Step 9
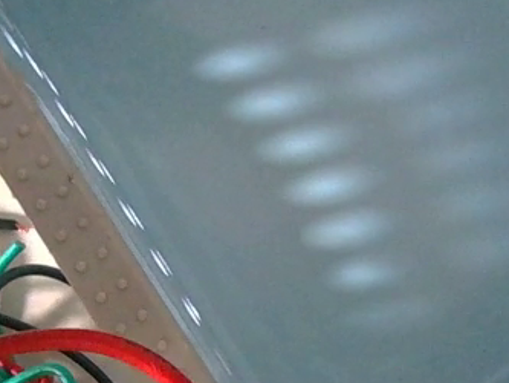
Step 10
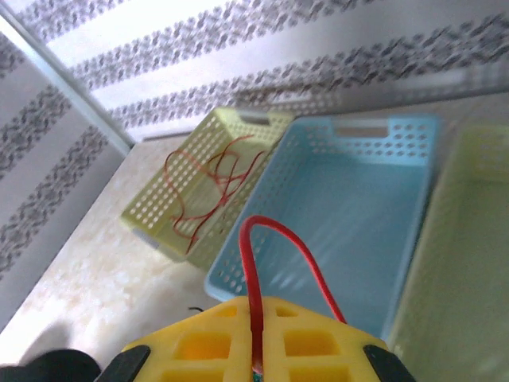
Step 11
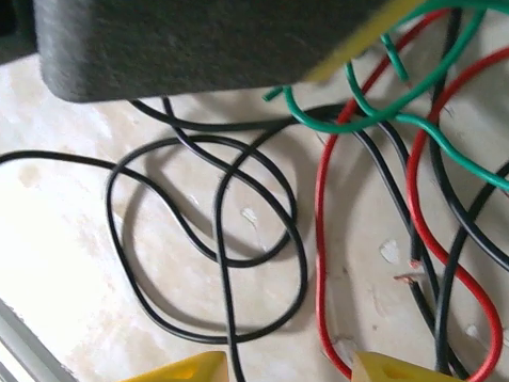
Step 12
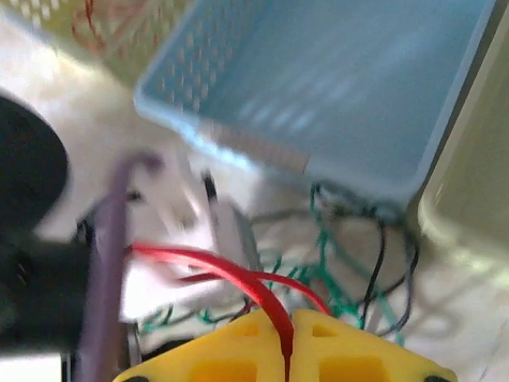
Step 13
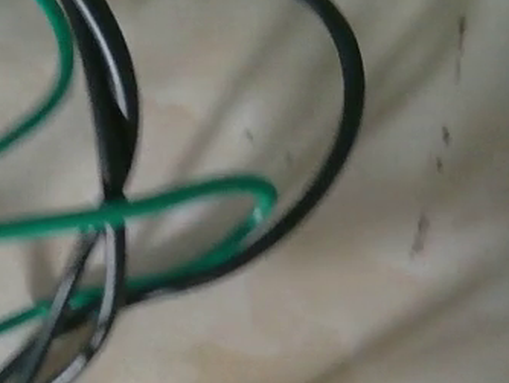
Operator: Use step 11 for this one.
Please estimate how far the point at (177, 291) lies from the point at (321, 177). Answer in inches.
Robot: 3.1 inches.
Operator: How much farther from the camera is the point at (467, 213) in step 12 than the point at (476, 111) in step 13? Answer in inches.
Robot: 7.4 inches.
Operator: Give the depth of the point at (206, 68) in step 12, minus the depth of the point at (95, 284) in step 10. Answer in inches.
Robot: -9.0 inches.
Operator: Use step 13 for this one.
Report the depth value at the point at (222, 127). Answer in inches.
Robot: 4.2 inches.
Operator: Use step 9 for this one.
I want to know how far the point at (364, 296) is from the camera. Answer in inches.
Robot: 7.5 inches.
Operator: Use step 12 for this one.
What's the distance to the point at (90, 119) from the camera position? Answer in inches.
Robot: 16.7 inches.
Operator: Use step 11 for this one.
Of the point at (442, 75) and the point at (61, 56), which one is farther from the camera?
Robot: The point at (442, 75).
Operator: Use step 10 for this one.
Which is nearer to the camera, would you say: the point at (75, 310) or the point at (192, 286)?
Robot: The point at (192, 286).
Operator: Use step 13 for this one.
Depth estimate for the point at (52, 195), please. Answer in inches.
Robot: 4.5 inches.
